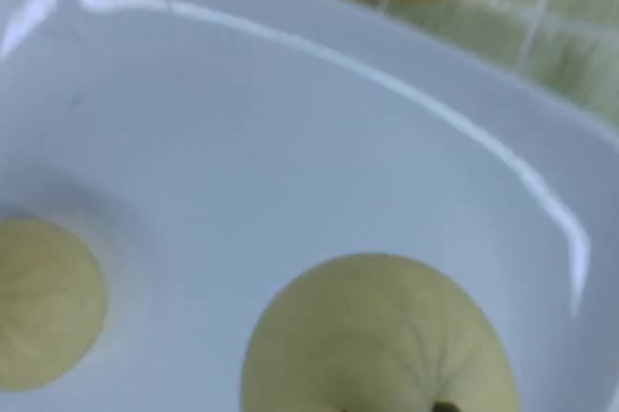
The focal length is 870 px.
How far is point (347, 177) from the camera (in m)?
0.278
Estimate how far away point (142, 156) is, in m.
0.294
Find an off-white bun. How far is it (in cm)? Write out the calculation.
Pixel: (18, 299)
Edges: (18, 218), (18, 390)
Apparent span = 390 − 218 = 172 px
Actual span ≈ 5.5 cm
Distance from the camera = focal length × actual span ÷ apparent span = 870 × 5.5 ÷ 172 = 27.8 cm
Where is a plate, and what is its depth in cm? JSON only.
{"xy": [184, 107], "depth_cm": 29.0}
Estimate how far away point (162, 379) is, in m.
0.295
